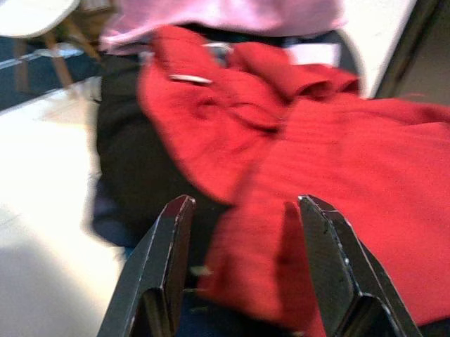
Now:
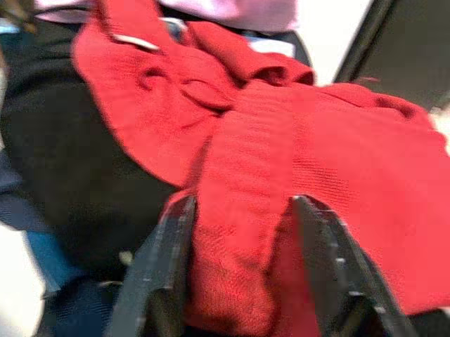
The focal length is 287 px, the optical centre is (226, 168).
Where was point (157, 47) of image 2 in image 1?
[208, 80]
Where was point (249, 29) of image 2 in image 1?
[292, 35]
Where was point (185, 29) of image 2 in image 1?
[230, 52]
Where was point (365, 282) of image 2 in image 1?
on the gripper
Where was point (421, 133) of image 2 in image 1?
out of view
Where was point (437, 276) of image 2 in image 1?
out of view
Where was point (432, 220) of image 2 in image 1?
out of view
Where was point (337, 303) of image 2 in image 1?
on the gripper
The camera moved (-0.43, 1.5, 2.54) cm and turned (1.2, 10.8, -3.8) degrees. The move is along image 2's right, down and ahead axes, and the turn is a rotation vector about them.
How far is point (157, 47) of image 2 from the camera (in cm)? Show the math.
Same point in image 1: (208, 80)
Lens distortion: small
With the camera's turn undone = (208, 80) rotated by (-1.2, -10.8, 3.8) degrees = (159, 81)
Parallax in y = 81 - 47 = 34 px
Pixels from centre = 81 - 168 = -87 px
Depth = (focal length * move down - pixels from centre * move ahead) / parallax = (287 * 1.5 - (-87) * 2.54) / 34 = (430.5 - (-220.98)) / 34 = 651.48 / 34 = 19.2 cm
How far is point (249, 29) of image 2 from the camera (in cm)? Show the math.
Same point in image 1: (292, 35)
Lens distortion: small
With the camera's turn undone = (292, 35) rotated by (-1.2, -10.8, 3.8) degrees = (245, 48)
Parallax in y = 48 - 29 = 19 px
Pixels from centre = 48 - 168 = -120 px
Depth = (focal length * move down - pixels from centre * move ahead) / parallax = (287 * 1.5 - (-120) * 2.54) / 19 = (430.5 - (-304.8)) / 19 = 735.3 / 19 = 38.7 cm
